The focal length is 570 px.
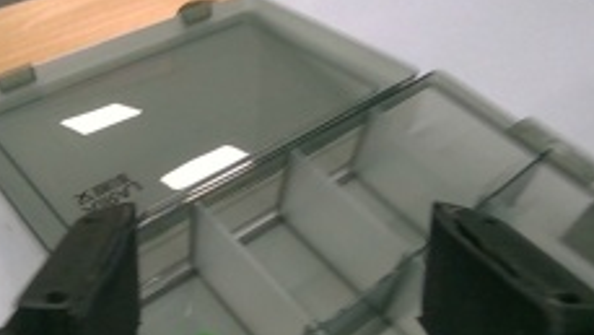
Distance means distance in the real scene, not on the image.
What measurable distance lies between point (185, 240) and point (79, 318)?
15.0 cm

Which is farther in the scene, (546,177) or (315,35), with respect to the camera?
(315,35)

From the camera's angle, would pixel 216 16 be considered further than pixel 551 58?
No

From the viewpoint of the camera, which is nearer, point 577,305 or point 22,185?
point 577,305

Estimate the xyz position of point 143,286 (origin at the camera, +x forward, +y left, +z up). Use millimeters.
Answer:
(217, 61, -48)

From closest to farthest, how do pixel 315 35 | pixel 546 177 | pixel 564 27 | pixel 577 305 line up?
pixel 577 305, pixel 546 177, pixel 315 35, pixel 564 27

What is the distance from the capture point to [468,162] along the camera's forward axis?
0.931ft

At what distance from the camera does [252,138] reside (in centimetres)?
28.0

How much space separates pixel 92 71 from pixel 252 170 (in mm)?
126

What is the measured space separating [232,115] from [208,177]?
7.4 centimetres

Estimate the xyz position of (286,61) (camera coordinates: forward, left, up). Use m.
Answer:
(0.331, 0.007, 0.061)

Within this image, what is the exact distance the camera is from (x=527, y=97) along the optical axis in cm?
35.8

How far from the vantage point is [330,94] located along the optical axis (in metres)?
0.312

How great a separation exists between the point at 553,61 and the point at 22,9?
0.356m

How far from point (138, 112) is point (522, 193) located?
186 mm

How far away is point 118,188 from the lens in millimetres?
230

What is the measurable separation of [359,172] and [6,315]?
0.560 ft

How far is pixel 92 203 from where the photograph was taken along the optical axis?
0.221 meters

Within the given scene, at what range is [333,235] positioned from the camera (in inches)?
9.15

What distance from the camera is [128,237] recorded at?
0.089m

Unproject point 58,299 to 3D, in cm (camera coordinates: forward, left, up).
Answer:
(6.9, 3.1, -1.7)

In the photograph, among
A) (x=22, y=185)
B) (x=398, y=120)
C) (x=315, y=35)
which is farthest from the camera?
(x=315, y=35)

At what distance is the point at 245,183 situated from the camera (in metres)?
0.225
